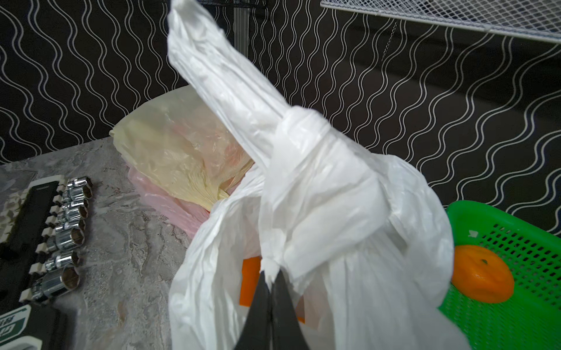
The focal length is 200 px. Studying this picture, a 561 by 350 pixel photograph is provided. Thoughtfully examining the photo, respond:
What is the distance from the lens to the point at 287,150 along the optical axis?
0.282 ft

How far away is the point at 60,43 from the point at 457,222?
2.768 ft

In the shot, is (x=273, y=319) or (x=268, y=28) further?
(x=268, y=28)

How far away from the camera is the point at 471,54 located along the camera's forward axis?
13.90 inches

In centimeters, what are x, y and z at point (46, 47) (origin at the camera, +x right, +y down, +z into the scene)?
(-47.3, -24.2, 41.1)

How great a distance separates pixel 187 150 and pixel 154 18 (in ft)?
1.227

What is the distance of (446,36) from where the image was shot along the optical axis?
36.7cm

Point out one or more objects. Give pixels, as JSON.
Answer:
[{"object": "white bag", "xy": [334, 197]}]

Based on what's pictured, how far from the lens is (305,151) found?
84mm

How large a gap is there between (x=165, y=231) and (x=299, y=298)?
0.323 metres

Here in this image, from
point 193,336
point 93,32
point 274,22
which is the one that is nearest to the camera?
point 193,336

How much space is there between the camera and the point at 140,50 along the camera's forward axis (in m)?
0.527

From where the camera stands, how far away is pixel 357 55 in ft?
1.588

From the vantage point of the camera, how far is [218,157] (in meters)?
0.415

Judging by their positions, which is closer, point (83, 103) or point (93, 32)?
point (93, 32)

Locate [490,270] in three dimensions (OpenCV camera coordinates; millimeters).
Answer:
(319, 135, 286)

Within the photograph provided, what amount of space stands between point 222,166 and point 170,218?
0.130m

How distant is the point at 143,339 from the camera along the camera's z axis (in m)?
0.232
